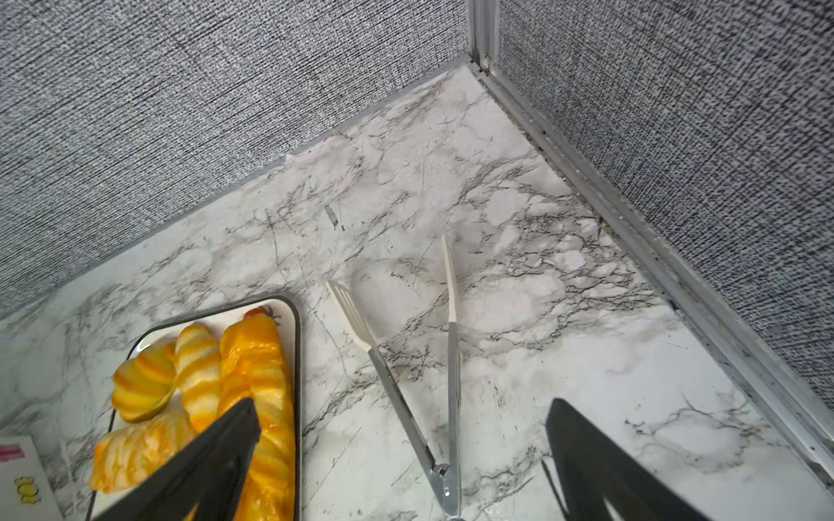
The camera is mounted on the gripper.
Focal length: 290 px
In which lateral direction, left or right, does the croissant at (198, 351) sit relative to the gripper?
A: right B: left
B
Is the tray at (218, 319) beyond where the jaws end up after a 54 centimetres advance along their pointing direction?
A: No B: Yes
A
State the lateral offset of the tray at (218, 319) with respect to the gripper tips.
A: left: 26.4 centimetres B: right: 26.4 centimetres
A
What advance is still needed to bring the fingertips level with the croissant at (198, 351)?
A: 13.2 centimetres B: 32.0 centimetres C: 20.5 centimetres D: 8.5 centimetres
C
